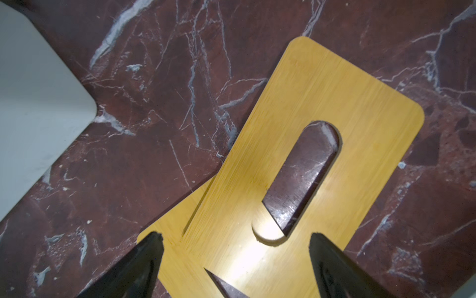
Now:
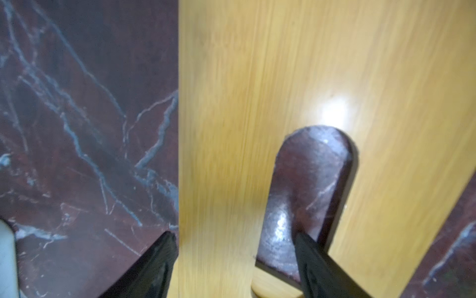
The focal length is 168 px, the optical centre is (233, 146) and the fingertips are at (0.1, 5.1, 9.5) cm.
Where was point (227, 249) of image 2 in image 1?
[252, 177]
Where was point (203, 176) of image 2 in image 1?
[261, 124]
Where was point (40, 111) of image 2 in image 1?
[182, 53]
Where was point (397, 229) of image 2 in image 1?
[350, 199]
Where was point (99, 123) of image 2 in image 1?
[213, 74]
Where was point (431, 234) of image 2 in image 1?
[367, 208]
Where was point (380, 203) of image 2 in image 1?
[345, 178]
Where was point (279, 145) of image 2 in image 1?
[307, 124]
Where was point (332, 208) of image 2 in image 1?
[319, 177]
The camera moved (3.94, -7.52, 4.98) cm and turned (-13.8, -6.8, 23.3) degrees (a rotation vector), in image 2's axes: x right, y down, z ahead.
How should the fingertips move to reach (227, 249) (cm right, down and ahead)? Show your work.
Match in image 1: (252, 177)
Lens distortion: small
Corrected for the turn = (252, 177) rotated by (13.8, 6.8, -23.3) degrees = (275, 123)
Disparity in y = 123 − 249 = -126 px
Pixels from centre = 123 − 146 = -23 px
Depth = (focal length × move down − pixels from centre × move ahead) / disparity = (168 × (-7.52) − (-23) × 4.98) / (-126) = (-1263.36 − (-114.54)) / (-126) = -1148.82 / (-126) = 9.1 cm
Right of the camera ≈ -0.4 cm
Down from the camera ≈ 5.2 cm
From the fingertips = (right, down, depth) − fingertips = (-0.4, 5.2, 9.1) − (0.1, 5.1, 9.5) = (-0.5, 0.1, -0.4) cm
Between the fingers? yes
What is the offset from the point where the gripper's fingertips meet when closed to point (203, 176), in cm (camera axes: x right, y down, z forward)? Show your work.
Match in image 1: (261, 124)
Lens distortion: small
Corrected for the turn = (261, 124) rotated by (13.8, 6.8, -23.3) degrees = (263, 66)
Disparity in y = 66 − 176 = -110 px
Pixels from centre = 66 − 146 = -80 px
Depth = (focal length × move down − pixels from centre × move ahead) / disparity = (168 × (-7.52) − (-80) × 4.98) / (-110) = (-1263.36 − (-398.4)) / (-110) = -864.96 / (-110) = 7.9 cm
Right of the camera = (x − centre x) × depth / focal length = (203 − 233) × 7.9 / 168 = -1.4 cm
Down from the camera = (y − centre y) × depth / focal length = (176 − 146) × 7.9 / 168 = 1.4 cm
From the fingertips = (right, down, depth) − fingertips = (-1.4, 1.4, 7.9) − (0.1, 5.1, 9.5) = (-1.5, -3.7, -1.6) cm
Between the fingers? no
